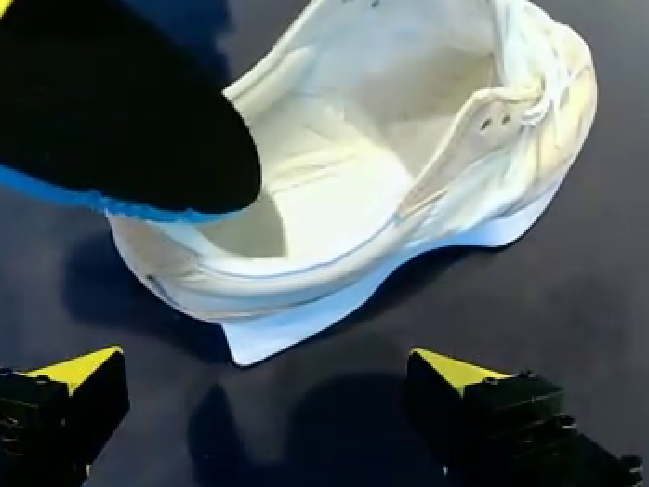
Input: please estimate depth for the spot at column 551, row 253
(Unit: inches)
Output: Approximately 8.0 in.
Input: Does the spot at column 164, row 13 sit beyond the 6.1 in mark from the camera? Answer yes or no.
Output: Yes.
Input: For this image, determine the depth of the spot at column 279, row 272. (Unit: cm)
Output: Approximately 11.7 cm.
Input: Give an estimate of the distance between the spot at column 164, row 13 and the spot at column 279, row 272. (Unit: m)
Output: Approximately 0.313 m.
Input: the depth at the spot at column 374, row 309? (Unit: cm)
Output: Approximately 19.9 cm.
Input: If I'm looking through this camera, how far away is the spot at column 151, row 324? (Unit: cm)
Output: Approximately 20.0 cm.
